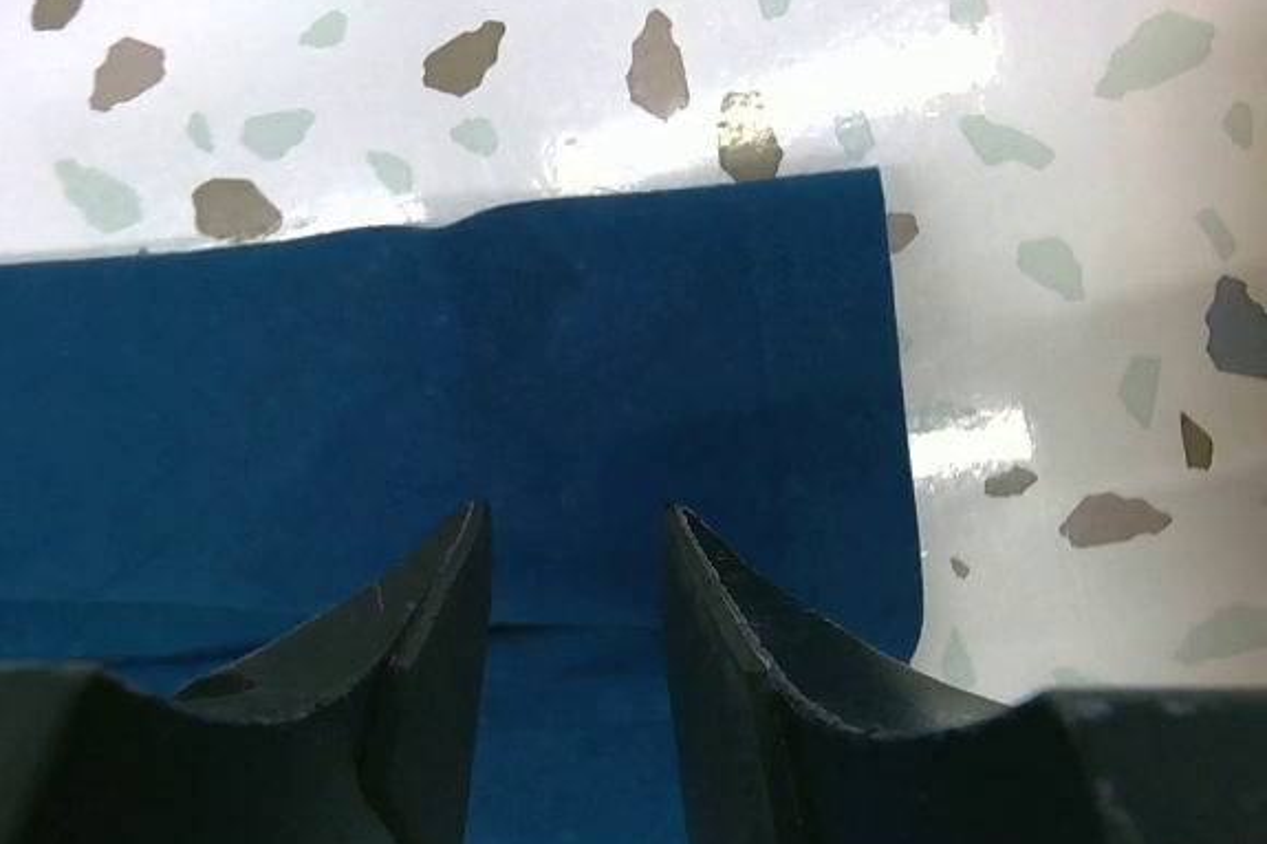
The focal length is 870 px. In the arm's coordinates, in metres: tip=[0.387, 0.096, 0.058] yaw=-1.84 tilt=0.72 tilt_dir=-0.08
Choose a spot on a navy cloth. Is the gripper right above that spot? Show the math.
Navy cloth: pixel (133, 463)
Where the gripper would land: (605, 473)
Offset right in the picture: about -0.114 m
Offset up in the picture: about -0.001 m
Picture right, in the arm's axes = (cos(yaw), sin(yaw)) = (cos(-1.84), sin(-1.84)) = (-0.266, -0.964)
Picture up, in the arm's axes = (-sin(yaw), cos(yaw)) = (0.964, -0.266)
Move = offset right * picture right + offset up * picture up = -0.114 * (-0.266, -0.964) + (-0.001) * (0.964, -0.266) = (0.029, 0.110) m
Target = tip + move = (0.387, 0.096) + (0.029, 0.110) = (0.416, 0.206) m
Length of the move = sqrt(0.029^2 + 0.110^2) = 0.114 m
Lined up (within 0.02 m)? 0.114 >= 0.02, so no
